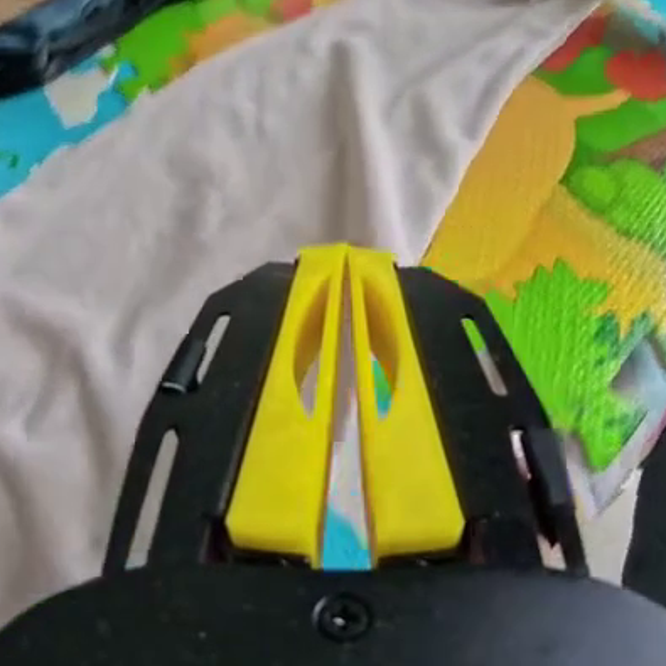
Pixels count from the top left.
[request] How much distance lies between pixel (x=204, y=184) and pixel (x=397, y=424), point to point? Give it in cm. Digits only.
[reply] 32.0
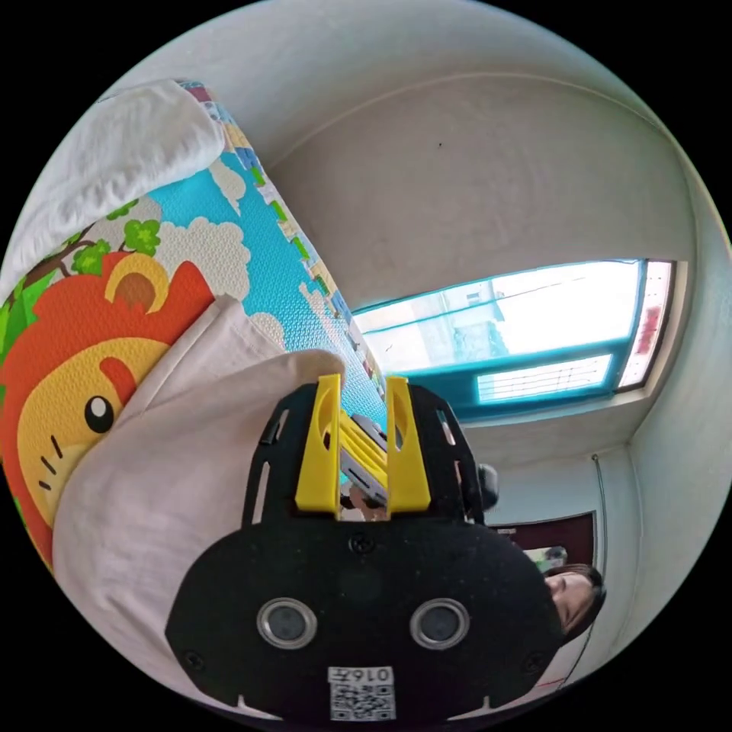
[request] How much distance lies between pixel (x=243, y=325) and pixel (x=361, y=299), point to point? Give it in cm. Digits only.
[reply] 116.9
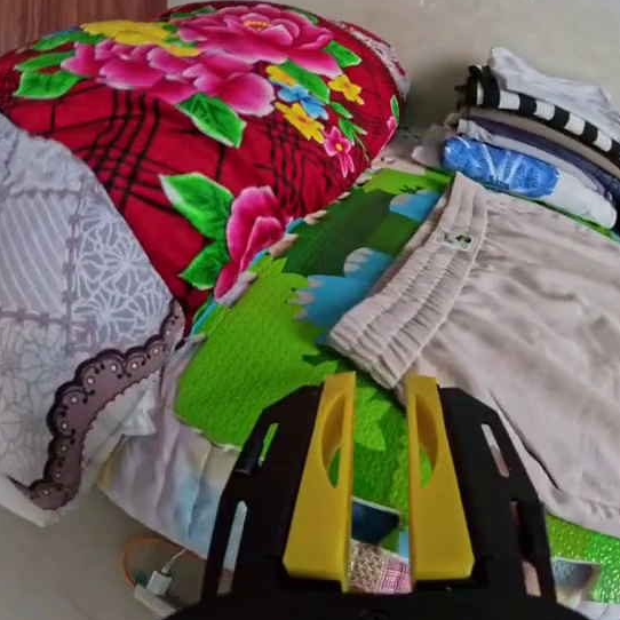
[request] How much distance lies between pixel (x=550, y=113) and pixel (x=397, y=204), point to point? Give it in cm. Digits only.
[reply] 37.7
